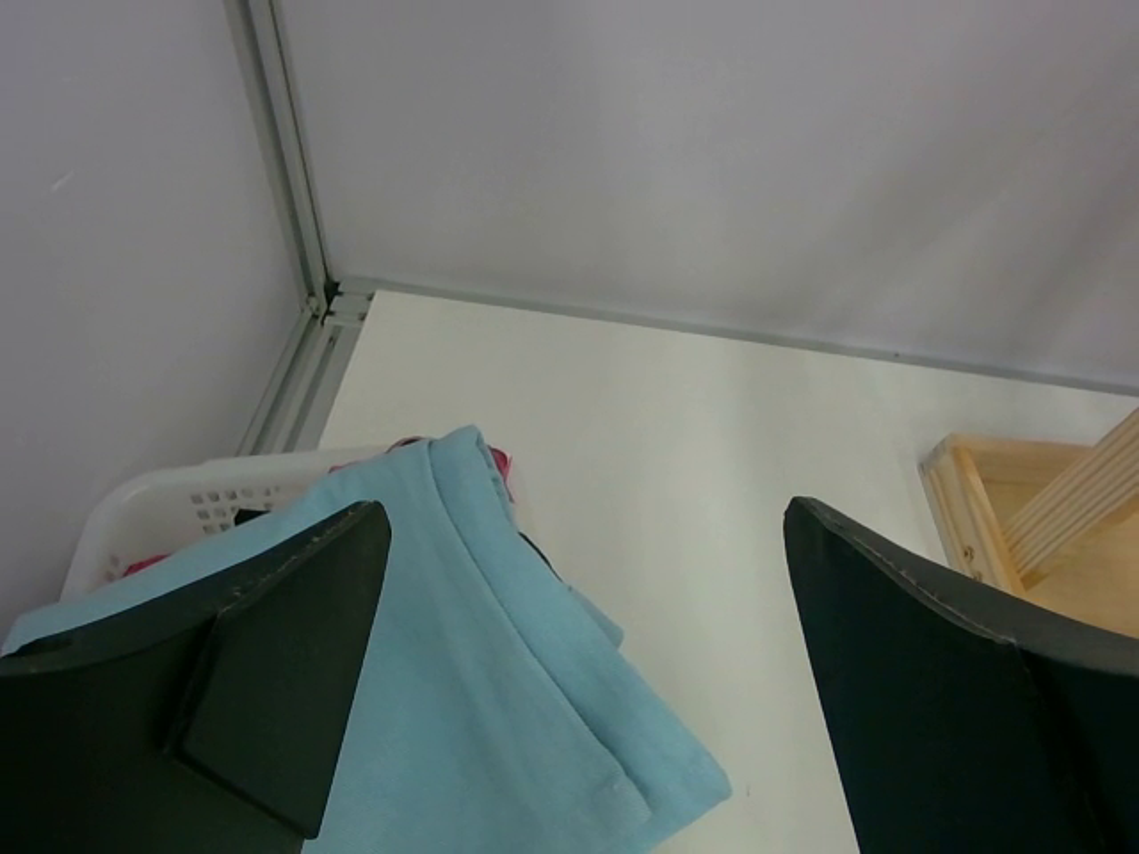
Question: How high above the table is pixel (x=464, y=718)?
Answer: about 0.162 m

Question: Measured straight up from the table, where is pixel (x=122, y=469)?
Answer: about 0.086 m

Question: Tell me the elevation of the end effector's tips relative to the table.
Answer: about 0.358 m

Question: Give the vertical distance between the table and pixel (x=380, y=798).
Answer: about 0.139 m

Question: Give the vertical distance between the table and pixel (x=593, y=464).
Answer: about 0.000 m

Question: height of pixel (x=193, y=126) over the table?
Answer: about 0.213 m

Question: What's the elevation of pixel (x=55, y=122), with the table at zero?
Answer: about 0.278 m

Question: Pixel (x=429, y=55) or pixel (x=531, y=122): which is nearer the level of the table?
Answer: pixel (x=531, y=122)

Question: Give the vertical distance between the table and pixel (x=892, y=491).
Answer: about 0.000 m

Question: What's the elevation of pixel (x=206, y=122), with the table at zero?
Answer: about 0.208 m

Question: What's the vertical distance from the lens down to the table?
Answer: about 0.487 m

